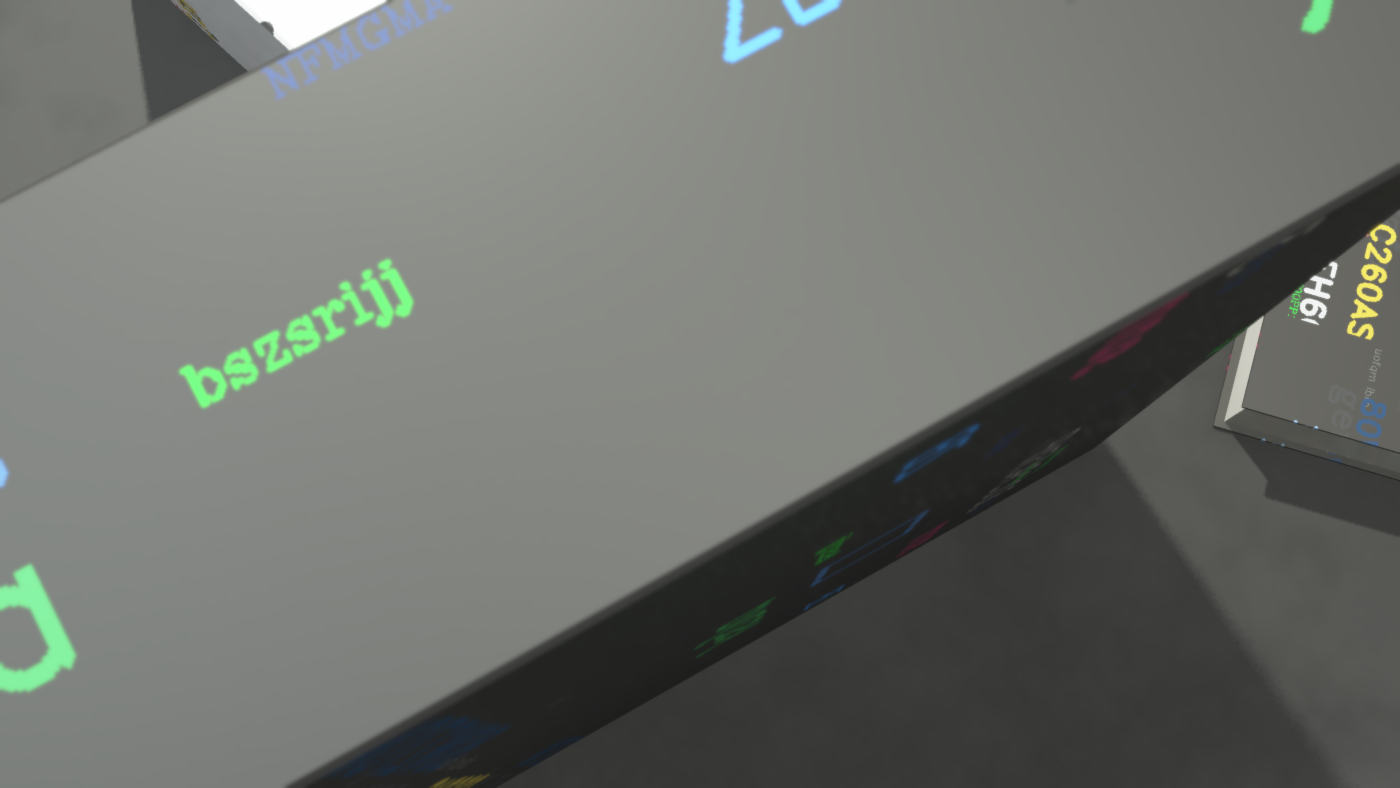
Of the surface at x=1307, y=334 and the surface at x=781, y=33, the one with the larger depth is the surface at x=1307, y=334.
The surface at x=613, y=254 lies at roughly 7 inches from the camera.
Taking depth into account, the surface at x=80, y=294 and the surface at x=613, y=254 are 2 inches apart.
